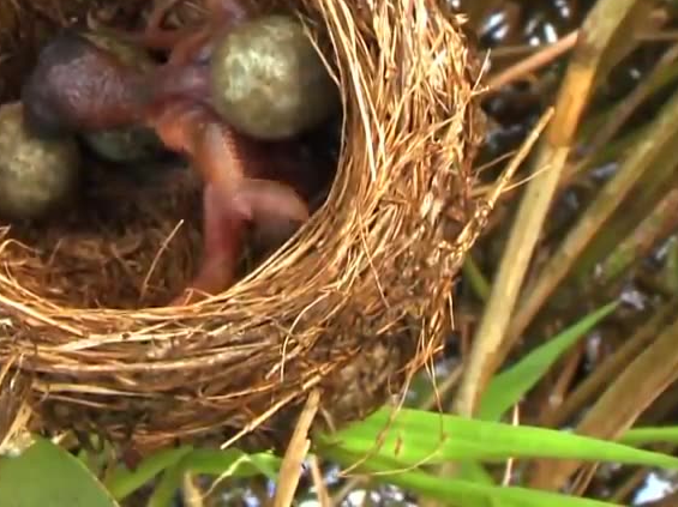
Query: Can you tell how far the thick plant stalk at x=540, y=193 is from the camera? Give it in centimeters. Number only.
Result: 26.4
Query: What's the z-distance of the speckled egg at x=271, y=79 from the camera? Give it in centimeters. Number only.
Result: 26.6
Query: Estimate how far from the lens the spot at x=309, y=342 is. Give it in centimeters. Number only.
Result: 22.8
